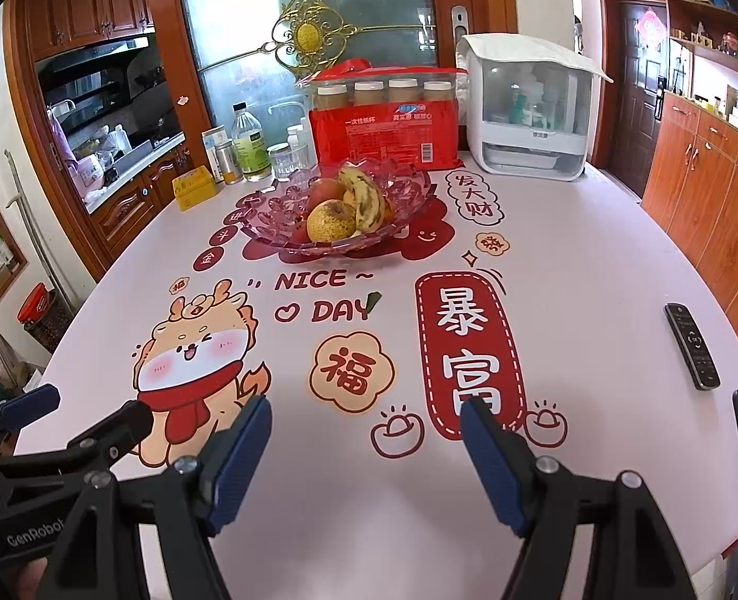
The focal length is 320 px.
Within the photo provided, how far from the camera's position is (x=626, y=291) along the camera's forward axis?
0.329 meters

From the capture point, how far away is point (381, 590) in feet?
0.511

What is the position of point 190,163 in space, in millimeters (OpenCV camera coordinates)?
(-1177, -919, 1744)

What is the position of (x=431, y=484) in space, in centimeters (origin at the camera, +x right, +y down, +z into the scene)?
(4.9, 14.1, 21.4)

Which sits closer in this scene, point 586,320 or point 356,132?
point 586,320

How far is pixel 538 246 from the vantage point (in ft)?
1.336

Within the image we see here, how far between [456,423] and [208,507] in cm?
22.6

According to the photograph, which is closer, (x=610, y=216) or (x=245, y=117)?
(x=610, y=216)

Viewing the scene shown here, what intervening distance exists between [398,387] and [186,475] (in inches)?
9.01

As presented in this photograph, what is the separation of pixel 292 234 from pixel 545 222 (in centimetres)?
39.3

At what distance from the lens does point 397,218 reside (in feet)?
1.447

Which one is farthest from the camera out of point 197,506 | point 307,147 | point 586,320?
point 307,147

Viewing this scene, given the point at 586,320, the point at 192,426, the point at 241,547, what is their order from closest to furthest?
the point at 241,547, the point at 192,426, the point at 586,320

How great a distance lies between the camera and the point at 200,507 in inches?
2.32

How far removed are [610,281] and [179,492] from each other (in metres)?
0.479

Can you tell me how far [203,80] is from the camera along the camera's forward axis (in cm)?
60.9

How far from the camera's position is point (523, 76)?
0.444 metres

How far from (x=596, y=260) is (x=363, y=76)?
0.510 metres

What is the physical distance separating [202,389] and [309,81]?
548 mm

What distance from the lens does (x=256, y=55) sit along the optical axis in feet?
1.911

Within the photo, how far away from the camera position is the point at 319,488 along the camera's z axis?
0.719 ft

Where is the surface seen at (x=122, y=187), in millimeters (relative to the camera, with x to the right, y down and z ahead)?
(-1231, -583, 1178)

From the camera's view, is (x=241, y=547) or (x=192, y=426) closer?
(x=241, y=547)
